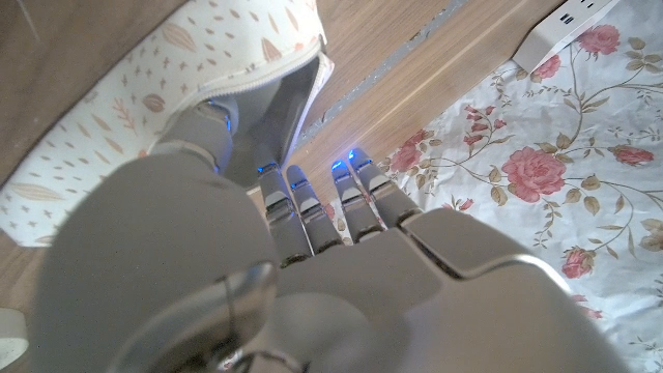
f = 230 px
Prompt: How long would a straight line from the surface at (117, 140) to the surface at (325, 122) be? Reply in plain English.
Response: My estimate is 173 millimetres.

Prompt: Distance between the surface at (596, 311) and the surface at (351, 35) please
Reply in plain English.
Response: Straight line: 453 millimetres.

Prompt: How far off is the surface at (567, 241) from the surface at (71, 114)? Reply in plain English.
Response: My estimate is 528 millimetres.

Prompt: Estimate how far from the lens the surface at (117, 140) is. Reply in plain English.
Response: The depth is 115 millimetres.

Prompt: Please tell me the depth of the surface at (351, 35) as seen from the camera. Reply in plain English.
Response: It's about 175 millimetres away.

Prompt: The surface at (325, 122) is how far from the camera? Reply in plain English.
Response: 247 millimetres, roughly.

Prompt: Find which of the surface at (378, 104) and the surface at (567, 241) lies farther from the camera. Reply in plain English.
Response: The farther one is the surface at (567, 241).

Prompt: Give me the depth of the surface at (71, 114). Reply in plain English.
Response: 110 millimetres or so.

